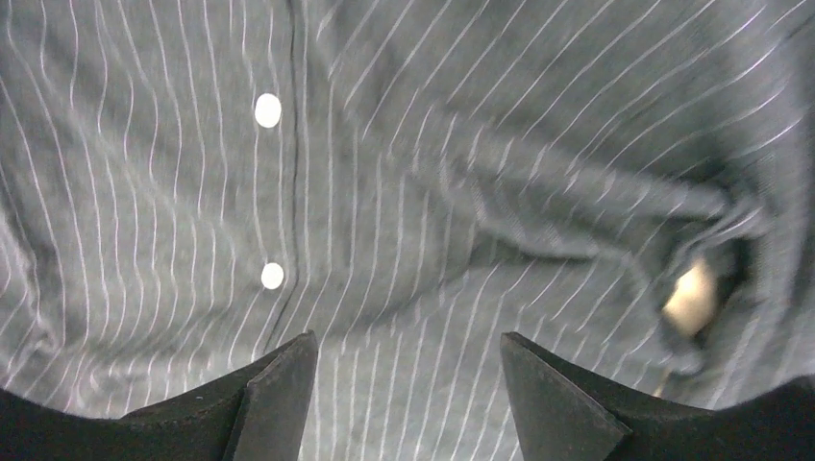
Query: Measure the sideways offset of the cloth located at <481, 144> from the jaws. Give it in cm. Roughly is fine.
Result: right: 3 centimetres
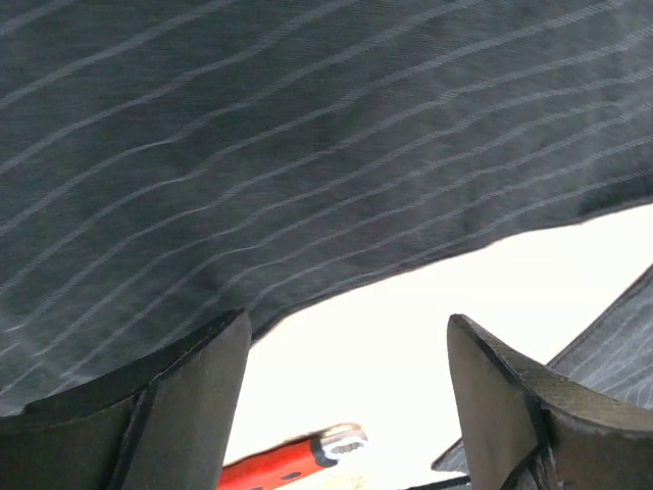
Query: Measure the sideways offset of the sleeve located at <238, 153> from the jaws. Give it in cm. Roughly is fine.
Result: left: 3 centimetres
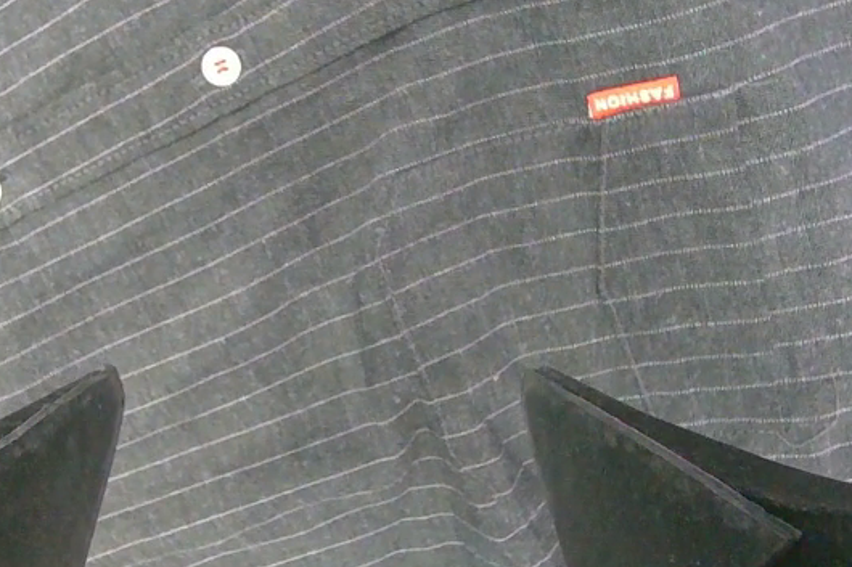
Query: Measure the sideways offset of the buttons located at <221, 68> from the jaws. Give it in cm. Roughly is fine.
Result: left: 3 centimetres
